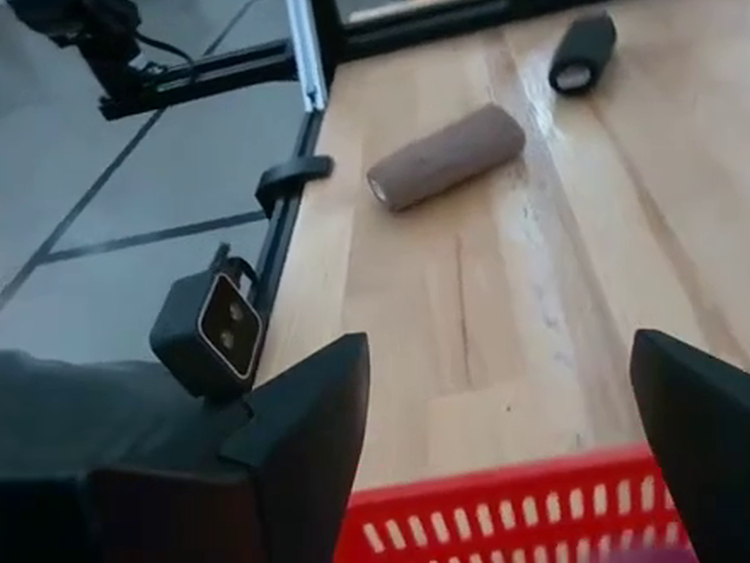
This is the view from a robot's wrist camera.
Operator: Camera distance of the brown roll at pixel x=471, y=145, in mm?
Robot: 370 millimeters
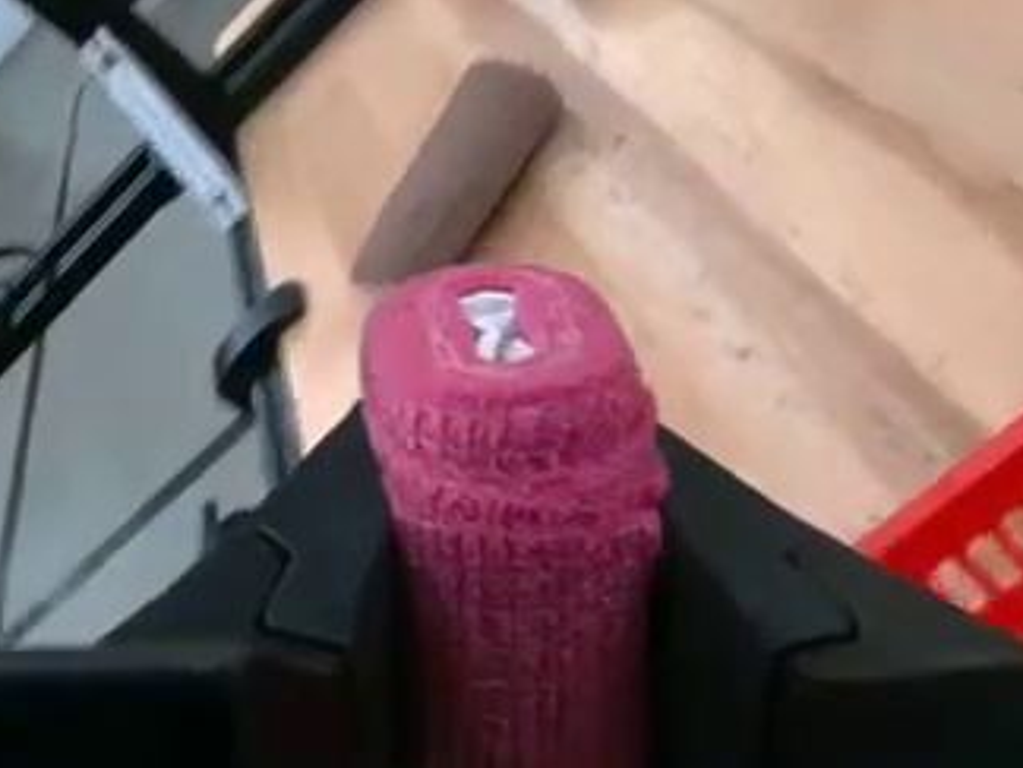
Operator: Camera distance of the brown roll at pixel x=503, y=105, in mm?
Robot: 402 millimeters
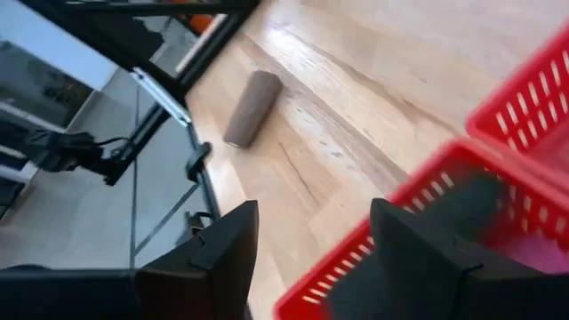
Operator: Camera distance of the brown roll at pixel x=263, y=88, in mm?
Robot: 375 millimeters
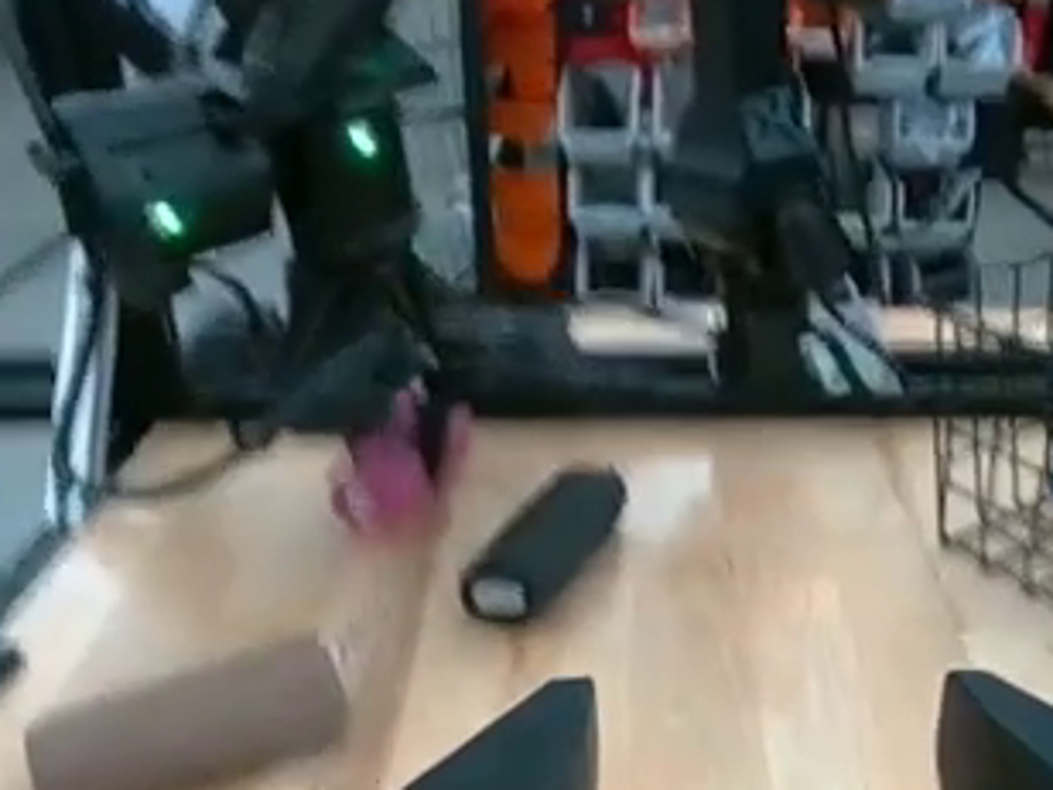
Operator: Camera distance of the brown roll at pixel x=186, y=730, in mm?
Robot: 390 millimeters
